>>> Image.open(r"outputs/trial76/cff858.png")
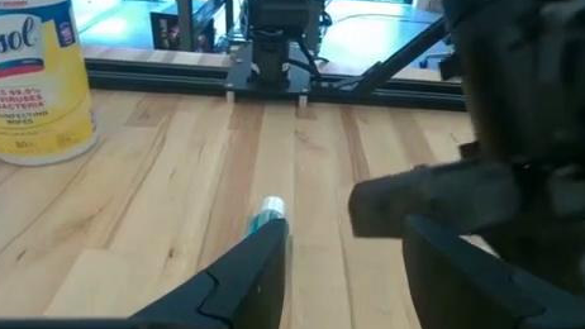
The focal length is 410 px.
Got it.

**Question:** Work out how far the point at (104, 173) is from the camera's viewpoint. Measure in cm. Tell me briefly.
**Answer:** Somewhere near 43.9cm.

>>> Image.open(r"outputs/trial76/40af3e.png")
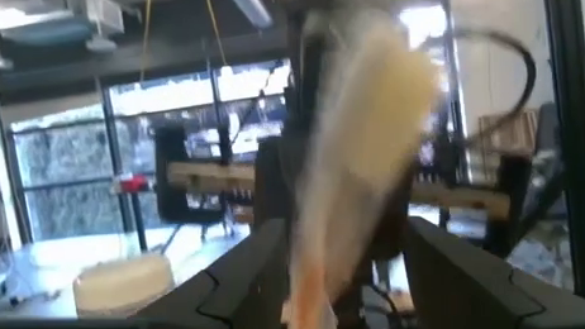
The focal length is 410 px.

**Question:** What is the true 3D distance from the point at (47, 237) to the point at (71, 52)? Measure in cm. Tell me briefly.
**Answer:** Around 222.2cm, point to point.

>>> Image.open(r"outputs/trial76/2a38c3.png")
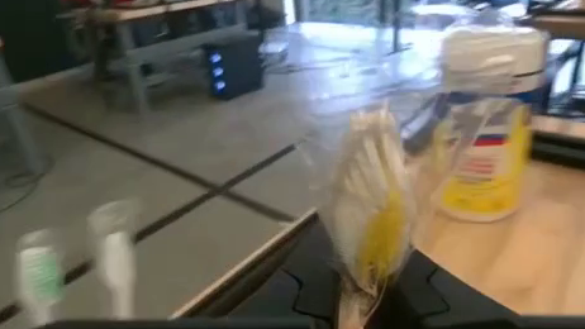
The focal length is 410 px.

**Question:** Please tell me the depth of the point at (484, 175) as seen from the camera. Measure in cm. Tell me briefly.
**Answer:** Looks like 44.8cm.

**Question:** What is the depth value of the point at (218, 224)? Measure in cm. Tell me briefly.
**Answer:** The camera is 210.9cm from the point at (218, 224).

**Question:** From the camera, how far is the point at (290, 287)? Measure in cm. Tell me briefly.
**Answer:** It's roughly 6.7cm from the lens.

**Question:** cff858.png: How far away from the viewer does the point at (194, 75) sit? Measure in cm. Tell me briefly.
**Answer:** The point at (194, 75) sits about 64.3cm away.

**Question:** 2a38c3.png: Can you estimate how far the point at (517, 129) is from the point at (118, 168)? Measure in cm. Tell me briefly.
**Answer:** ~278.6cm

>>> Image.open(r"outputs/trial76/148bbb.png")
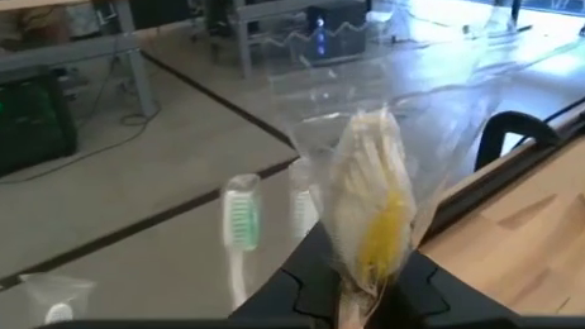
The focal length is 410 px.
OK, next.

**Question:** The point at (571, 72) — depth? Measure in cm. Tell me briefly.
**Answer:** Somewhere near 311.9cm.

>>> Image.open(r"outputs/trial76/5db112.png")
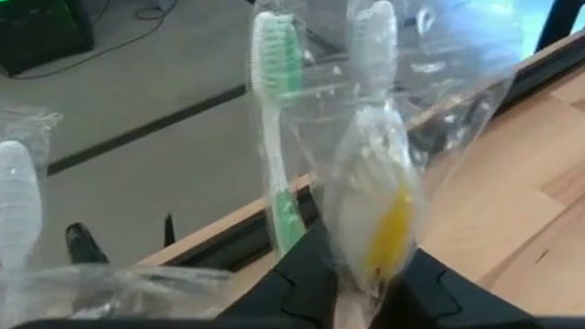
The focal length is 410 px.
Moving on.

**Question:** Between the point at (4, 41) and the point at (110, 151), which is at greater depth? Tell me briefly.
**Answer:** The point at (4, 41), I'd say.

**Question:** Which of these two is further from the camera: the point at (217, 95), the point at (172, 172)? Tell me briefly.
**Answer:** It's the point at (217, 95).

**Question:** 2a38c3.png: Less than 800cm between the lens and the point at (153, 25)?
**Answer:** Yes.

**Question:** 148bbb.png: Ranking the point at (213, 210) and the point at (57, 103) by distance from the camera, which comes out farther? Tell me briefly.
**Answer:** My answer is the point at (57, 103).

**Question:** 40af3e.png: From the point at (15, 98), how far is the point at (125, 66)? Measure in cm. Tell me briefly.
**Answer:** About 142.6cm apart.

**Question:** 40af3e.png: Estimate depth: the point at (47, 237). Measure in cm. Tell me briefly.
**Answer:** It's roughly 505.6cm from the lens.

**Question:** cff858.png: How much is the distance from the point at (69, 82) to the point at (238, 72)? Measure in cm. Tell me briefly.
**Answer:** I'd say 26.0cm.

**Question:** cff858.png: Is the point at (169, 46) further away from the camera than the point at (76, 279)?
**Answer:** Yes.

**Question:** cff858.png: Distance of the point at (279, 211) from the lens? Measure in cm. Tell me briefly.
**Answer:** Approximately 37.4cm.

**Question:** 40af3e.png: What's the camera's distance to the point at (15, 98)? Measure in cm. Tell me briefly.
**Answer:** 492.2cm or so.

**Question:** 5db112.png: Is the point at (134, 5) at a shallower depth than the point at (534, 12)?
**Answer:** No.

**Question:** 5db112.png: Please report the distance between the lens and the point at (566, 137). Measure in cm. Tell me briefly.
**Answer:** 33.0cm.

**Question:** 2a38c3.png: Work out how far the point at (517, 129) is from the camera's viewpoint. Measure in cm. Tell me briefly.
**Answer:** It's about 42.1cm away.

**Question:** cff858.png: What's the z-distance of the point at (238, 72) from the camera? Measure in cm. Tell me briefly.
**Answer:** The point at (238, 72) sits about 63.0cm away.

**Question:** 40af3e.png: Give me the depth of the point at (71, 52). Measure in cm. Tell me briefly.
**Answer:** Maybe 477.9cm.

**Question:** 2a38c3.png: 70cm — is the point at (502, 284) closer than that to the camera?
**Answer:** Yes.

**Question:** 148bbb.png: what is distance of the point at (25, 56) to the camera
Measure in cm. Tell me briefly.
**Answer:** Roughly 249.4cm from the viewpoint.

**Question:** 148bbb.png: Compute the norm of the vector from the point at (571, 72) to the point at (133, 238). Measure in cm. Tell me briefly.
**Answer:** That's roughly 335.4cm.

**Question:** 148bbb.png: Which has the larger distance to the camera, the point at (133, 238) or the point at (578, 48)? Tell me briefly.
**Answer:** The point at (578, 48) is further.

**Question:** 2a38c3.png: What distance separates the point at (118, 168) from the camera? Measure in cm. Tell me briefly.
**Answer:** 282.1cm from the camera.

